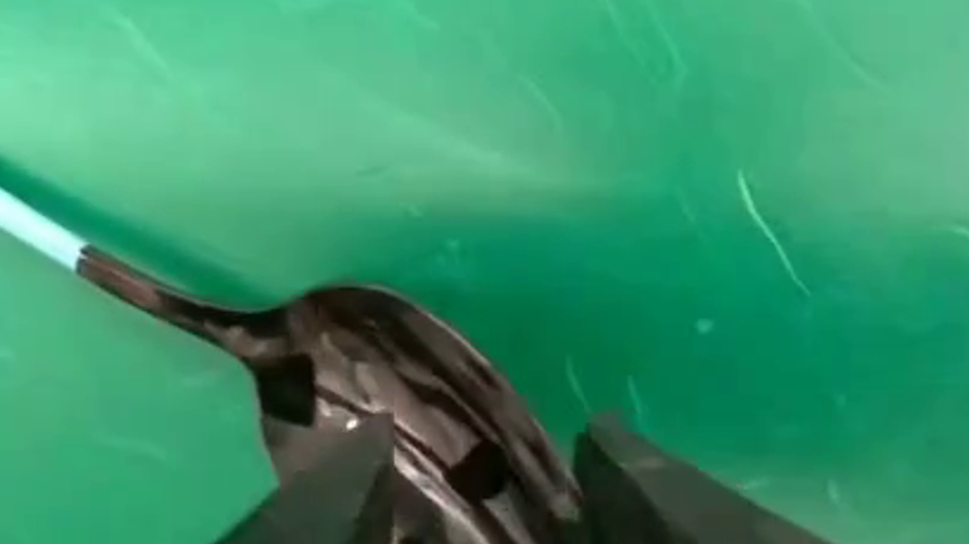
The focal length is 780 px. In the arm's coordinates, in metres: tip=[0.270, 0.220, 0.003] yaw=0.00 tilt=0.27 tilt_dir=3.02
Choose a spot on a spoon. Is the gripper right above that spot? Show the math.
Spoon: at (350, 355)
Going straight down, the gripper lands at: (503, 453)
Offset right in the picture ≈ -0.021 m
Offset up in the picture ≈ 0.014 m
Picture right, in the arm's axes = (cos(yaw), sin(yaw)) = (cos(0.00), sin(0.00)) = (1.000, 0.000)
Picture up, in the arm's axes = (-sin(yaw), cos(yaw)) = (0.000, 1.000)
Move = offset right × picture right + offset up × picture up = -0.021 × (1.000, 0.000) + 0.014 × (0.000, 1.000) = (-0.021, 0.014) m
Target = tip + move = (0.270, 0.220) + (-0.021, 0.014) = (0.249, 0.234) m
Distance to move = √((-0.021)² + 0.014²) = 0.025 m
Lined up (within 0.02 m)? 0.025 ≥ 0.02, so no
